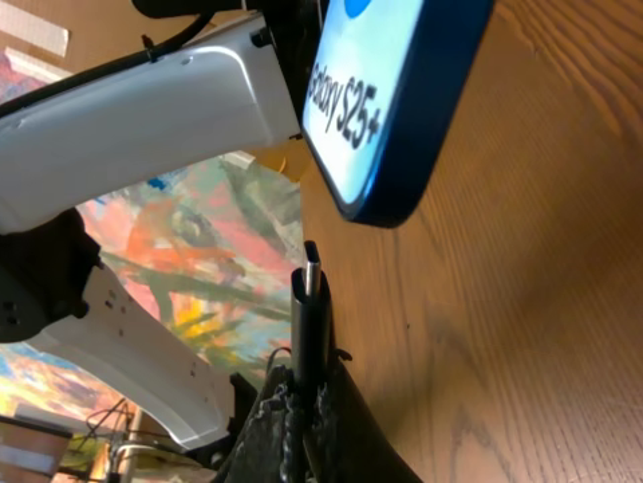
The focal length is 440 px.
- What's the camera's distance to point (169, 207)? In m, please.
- 0.962 m
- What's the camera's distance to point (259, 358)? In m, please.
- 1.420 m
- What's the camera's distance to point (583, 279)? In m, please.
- 0.320 m
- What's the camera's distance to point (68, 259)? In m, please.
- 0.284 m
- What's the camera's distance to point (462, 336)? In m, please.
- 0.396 m
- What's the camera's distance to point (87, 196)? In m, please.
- 0.225 m
